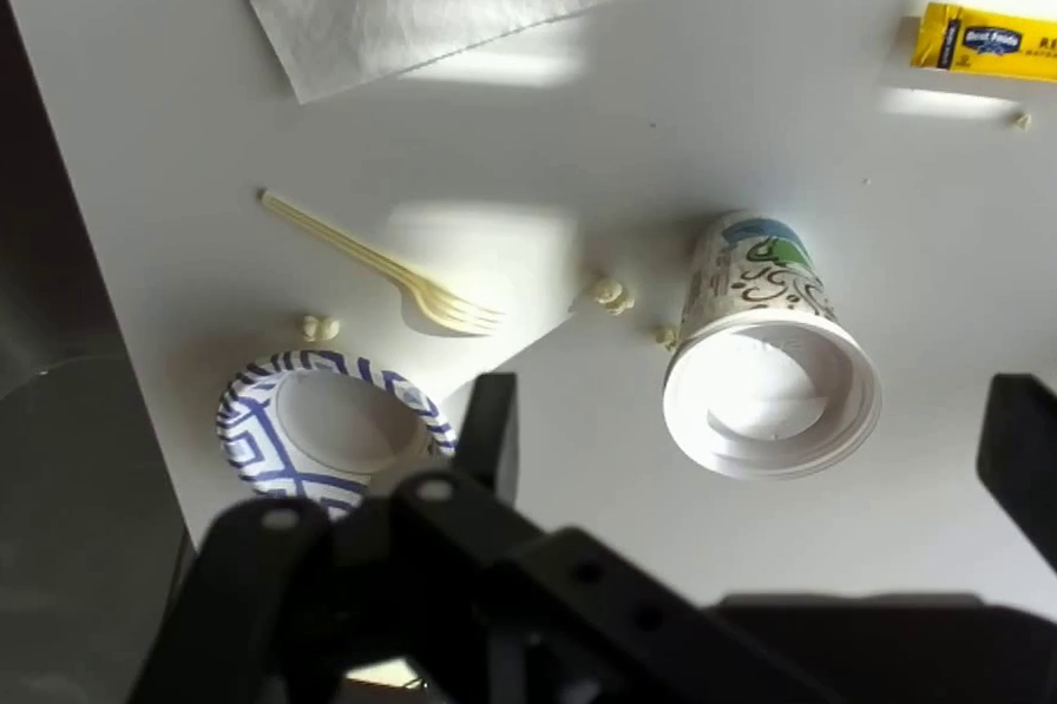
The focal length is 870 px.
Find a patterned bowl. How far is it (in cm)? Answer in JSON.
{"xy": [266, 440], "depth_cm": 56.8}
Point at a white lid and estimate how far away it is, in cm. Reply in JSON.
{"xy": [767, 394], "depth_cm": 39.0}
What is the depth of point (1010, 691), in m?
0.083
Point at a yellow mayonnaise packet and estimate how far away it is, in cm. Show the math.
Pixel: (1038, 48)
Endpoints: (1031, 79), (1039, 20)
Apparent span = sqrt((1039 - 1031)**2 + (79 - 20)**2) = 60 px
Real span ~ 2.6 cm
Depth = focal length * real span / apparent span = 870 * 2.6 / 60 = 37.7 cm
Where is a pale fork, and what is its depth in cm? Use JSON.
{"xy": [442, 303], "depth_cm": 49.9}
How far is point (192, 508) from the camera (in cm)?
63.8
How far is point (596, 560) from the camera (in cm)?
9.3
